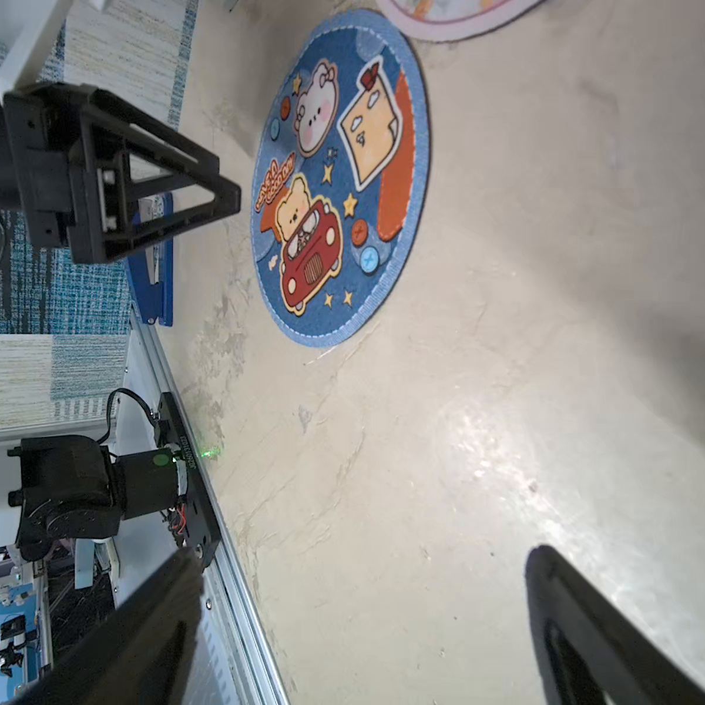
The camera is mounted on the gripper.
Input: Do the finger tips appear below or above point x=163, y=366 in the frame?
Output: In the frame, the finger tips are below point x=163, y=366.
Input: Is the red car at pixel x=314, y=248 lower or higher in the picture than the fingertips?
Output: The red car at pixel x=314, y=248 is higher in the picture.
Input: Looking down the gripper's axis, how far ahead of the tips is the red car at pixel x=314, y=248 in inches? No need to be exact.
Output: Around 8 inches to go.
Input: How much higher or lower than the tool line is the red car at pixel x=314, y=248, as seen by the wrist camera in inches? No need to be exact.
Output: Jog 1 inch up.
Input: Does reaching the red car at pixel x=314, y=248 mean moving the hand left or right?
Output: Hmm, left.
